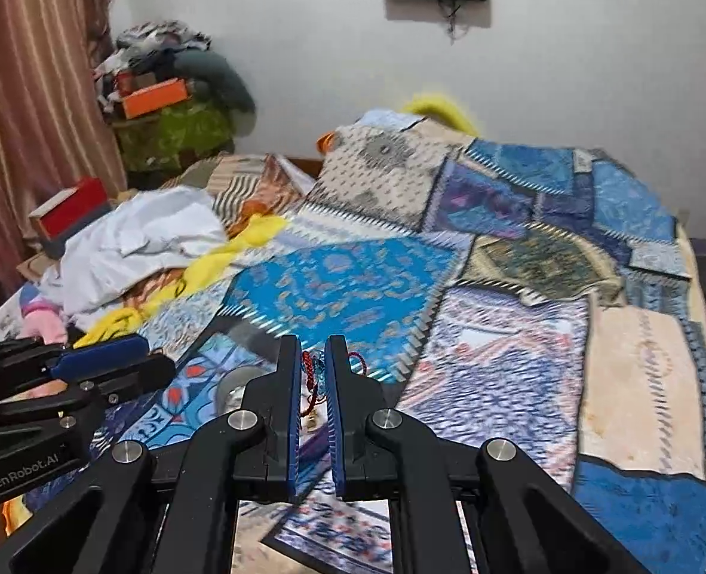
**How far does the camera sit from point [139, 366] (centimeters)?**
about 14.9 cm

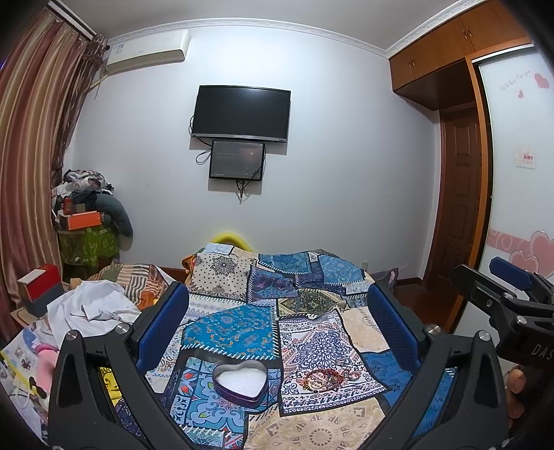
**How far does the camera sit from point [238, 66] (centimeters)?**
about 141.4 cm

